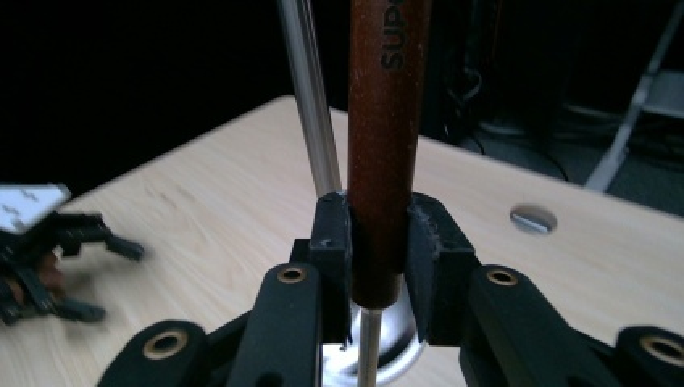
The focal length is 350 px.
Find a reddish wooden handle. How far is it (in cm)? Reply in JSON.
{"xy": [391, 21], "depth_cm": 7.4}
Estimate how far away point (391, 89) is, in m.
0.079
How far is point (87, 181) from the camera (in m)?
0.987
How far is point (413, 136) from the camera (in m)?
0.086
